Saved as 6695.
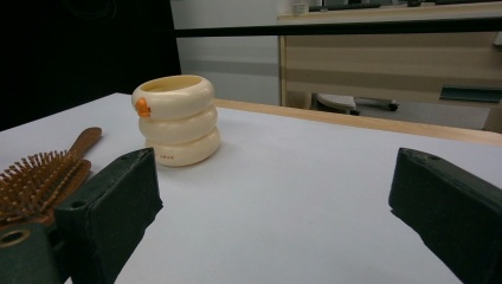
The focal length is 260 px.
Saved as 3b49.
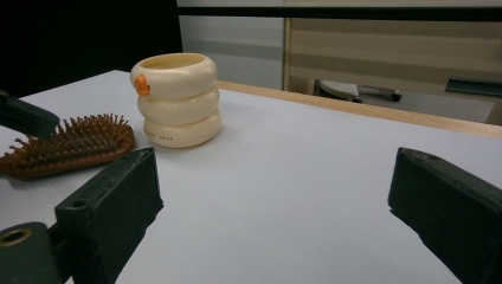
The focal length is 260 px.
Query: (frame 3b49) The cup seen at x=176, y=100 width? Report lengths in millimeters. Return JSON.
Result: {"result_mm": 94}
